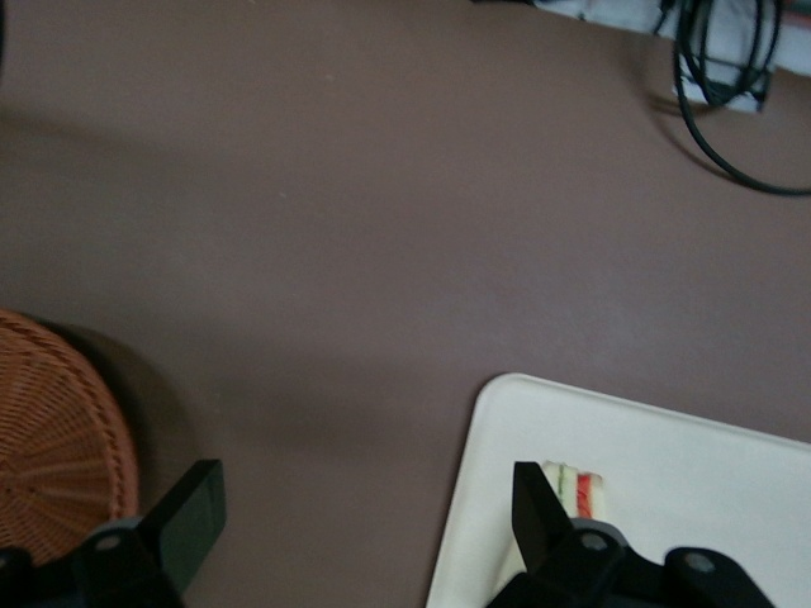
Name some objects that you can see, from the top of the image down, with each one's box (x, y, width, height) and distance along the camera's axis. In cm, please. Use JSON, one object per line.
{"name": "brown wicker basket", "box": [0, 309, 138, 255], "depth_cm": 40.7}
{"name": "white tray", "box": [427, 374, 384, 234], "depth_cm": 41.1}

